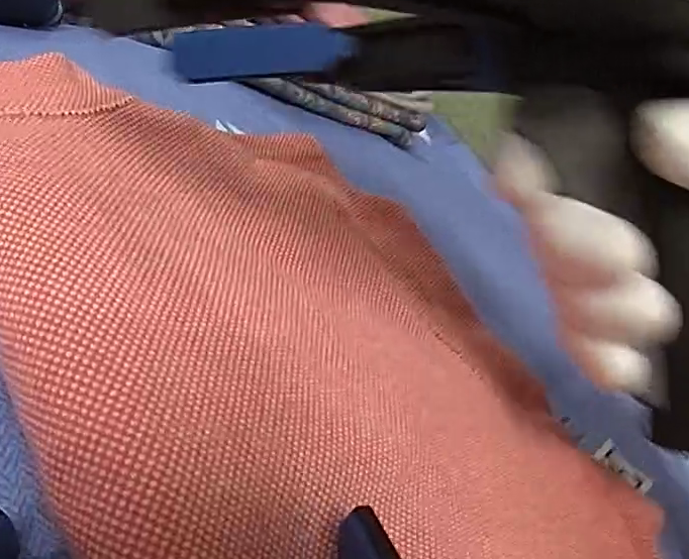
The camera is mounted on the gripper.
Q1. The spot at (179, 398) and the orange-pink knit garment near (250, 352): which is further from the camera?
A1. The orange-pink knit garment near (250, 352)

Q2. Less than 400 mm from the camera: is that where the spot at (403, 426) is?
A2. Yes

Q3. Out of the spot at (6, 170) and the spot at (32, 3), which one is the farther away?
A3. The spot at (32, 3)

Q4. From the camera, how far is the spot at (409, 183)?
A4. 419 mm

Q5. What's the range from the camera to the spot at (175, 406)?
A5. 112 mm

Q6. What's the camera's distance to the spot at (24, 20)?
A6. 279 mm

